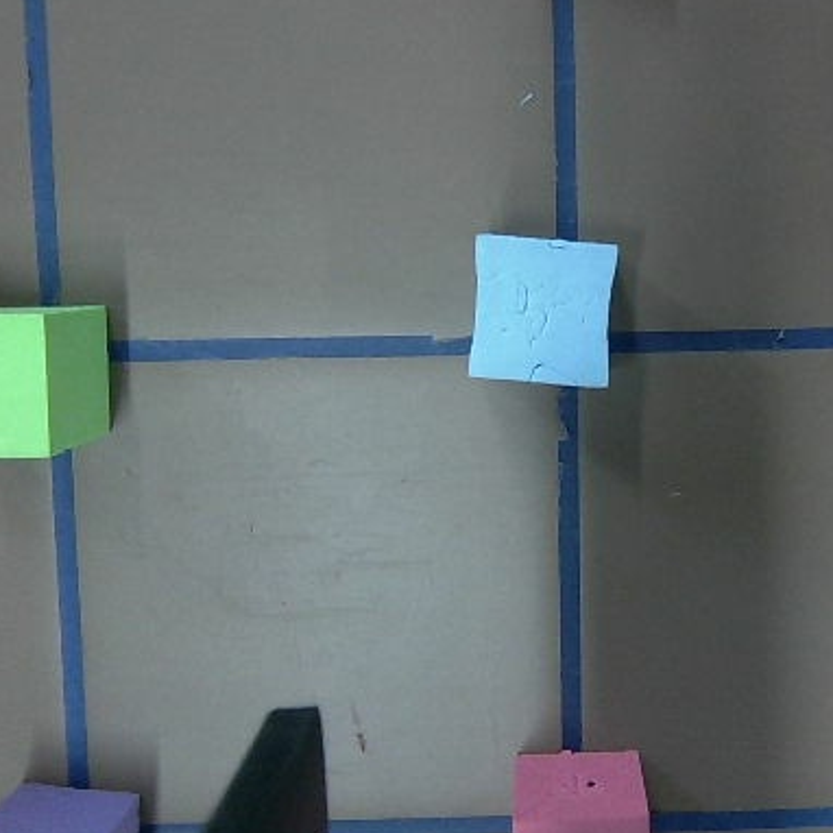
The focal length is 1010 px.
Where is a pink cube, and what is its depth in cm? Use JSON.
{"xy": [581, 825], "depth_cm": 44.2}
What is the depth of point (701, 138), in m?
0.471
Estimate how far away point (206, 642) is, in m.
0.489
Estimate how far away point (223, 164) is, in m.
0.469
